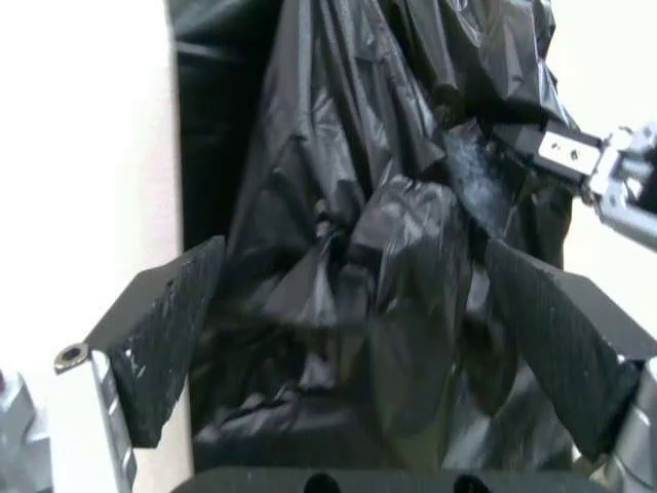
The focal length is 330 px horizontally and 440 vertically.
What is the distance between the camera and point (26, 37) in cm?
20.6

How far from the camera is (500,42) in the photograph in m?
0.187

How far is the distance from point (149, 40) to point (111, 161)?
7.1 centimetres

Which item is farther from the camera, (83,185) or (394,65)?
(83,185)

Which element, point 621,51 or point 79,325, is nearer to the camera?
point 79,325

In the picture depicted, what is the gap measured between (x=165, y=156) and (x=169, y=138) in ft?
0.036

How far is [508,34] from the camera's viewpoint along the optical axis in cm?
18.6

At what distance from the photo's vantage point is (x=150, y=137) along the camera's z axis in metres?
0.247

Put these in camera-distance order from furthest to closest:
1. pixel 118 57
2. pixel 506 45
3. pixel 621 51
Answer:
1. pixel 621 51
2. pixel 118 57
3. pixel 506 45

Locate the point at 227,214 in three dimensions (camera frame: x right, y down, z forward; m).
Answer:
(-0.066, -0.018, 0.219)

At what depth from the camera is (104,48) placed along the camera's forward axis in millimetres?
224

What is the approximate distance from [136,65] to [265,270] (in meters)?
0.149

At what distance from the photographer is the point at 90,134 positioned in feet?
0.752

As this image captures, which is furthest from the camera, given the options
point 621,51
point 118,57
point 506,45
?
point 621,51

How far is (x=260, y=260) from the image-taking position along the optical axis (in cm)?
20.5

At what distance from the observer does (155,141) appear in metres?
0.249

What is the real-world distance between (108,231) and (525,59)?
11.39 inches

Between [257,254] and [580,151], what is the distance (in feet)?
0.602

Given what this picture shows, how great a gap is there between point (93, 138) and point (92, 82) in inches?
1.10

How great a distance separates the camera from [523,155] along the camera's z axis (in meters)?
0.190

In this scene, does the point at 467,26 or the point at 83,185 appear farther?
the point at 83,185

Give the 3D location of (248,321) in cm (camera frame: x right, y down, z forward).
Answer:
(-4.9, 3.4, 20.8)

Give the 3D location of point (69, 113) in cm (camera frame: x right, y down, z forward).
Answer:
(-17.5, -6.9, 22.2)
